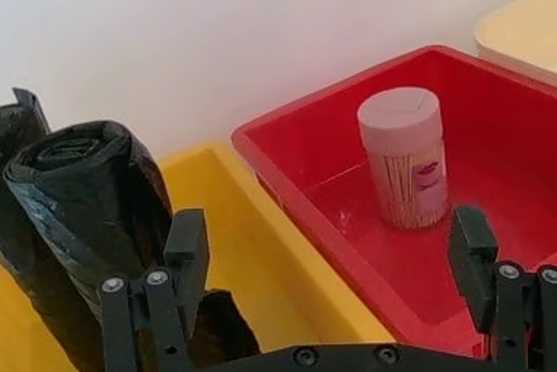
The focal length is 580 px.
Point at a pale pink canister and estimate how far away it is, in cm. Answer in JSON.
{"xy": [400, 120], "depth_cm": 34.6}
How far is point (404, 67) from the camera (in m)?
0.45
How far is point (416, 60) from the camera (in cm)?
45.5
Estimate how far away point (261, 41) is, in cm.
44.2
